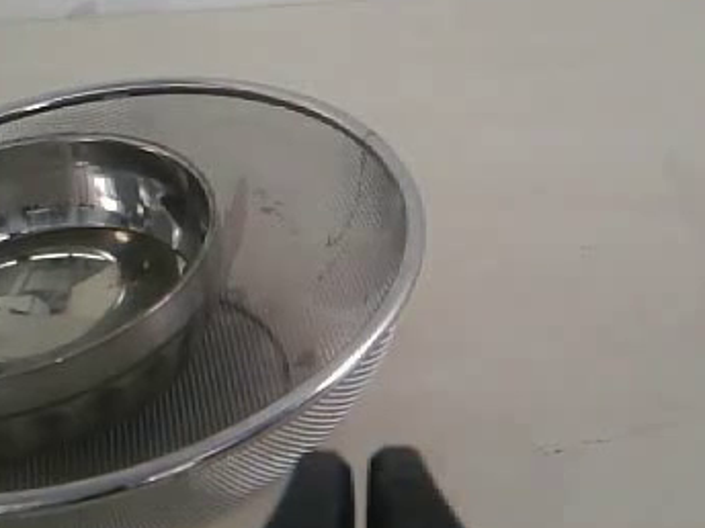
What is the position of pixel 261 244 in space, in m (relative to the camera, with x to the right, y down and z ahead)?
(-0.037, -0.008, 0.414)

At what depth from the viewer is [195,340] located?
13.47 inches

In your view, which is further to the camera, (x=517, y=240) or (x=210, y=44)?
(x=210, y=44)

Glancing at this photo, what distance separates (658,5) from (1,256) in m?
0.43

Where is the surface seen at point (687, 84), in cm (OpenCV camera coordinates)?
(17.9, -9.6, 53.7)

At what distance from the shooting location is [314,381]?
264 millimetres

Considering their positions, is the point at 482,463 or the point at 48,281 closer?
the point at 482,463

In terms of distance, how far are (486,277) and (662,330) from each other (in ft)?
0.24

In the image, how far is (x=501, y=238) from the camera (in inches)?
17.37

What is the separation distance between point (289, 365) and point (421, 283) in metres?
0.07

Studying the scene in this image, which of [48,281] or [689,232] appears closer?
[48,281]

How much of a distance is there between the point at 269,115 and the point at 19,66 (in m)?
0.29

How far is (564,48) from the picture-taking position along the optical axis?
585 mm

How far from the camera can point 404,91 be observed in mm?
561

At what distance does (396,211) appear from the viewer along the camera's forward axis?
13.32 inches

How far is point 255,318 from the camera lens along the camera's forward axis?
400mm

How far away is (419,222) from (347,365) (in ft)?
0.23

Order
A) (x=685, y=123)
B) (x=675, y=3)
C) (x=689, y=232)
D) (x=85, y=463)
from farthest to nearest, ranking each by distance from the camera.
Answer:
(x=675, y=3) → (x=685, y=123) → (x=689, y=232) → (x=85, y=463)

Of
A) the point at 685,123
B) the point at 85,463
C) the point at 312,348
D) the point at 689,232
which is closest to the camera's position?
the point at 85,463

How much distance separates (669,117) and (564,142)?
0.06 meters

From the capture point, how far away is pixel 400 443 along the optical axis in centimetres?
35.1

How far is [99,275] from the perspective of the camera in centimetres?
37.6

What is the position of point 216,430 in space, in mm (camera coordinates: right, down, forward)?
(-46, 57, 343)
